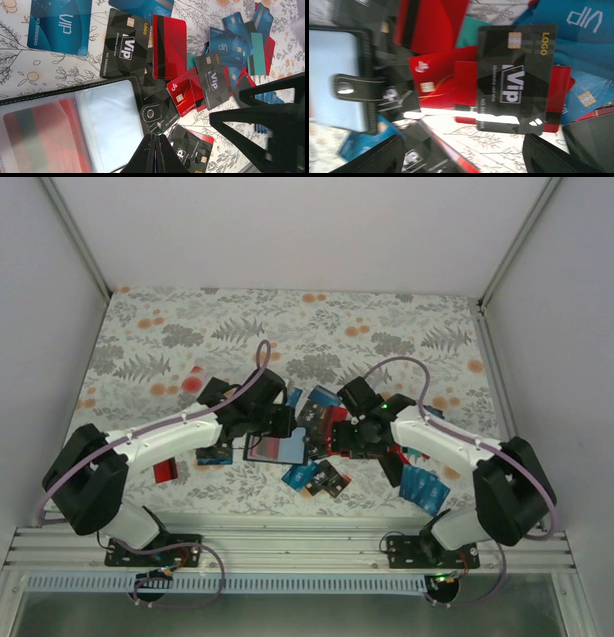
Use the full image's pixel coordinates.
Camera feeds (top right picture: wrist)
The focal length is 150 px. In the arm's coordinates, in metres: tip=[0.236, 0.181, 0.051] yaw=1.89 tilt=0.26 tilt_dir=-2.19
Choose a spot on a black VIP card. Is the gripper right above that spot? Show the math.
Black VIP card: pixel (515, 79)
Where the gripper would land: (473, 116)
Offset right in the picture: about 0.033 m
Offset up in the picture: about 0.034 m
Picture right, in the arm's axes = (cos(yaw), sin(yaw)) = (cos(1.89), sin(1.89)) = (-0.314, 0.949)
Picture up, in the arm's axes = (-sin(yaw), cos(yaw)) = (-0.949, -0.314)
Move = offset right * picture right + offset up * picture up = 0.033 * (-0.314, 0.949) + 0.034 * (-0.949, -0.314) = (-0.043, 0.021) m
New position = tip + move = (0.236, 0.181) + (-0.043, 0.021) = (0.193, 0.202) m
Distance to move = sqrt((-0.043)^2 + 0.021^2) = 0.048 m
Lined up (within 0.02 m)? 0.048 >= 0.02, so no
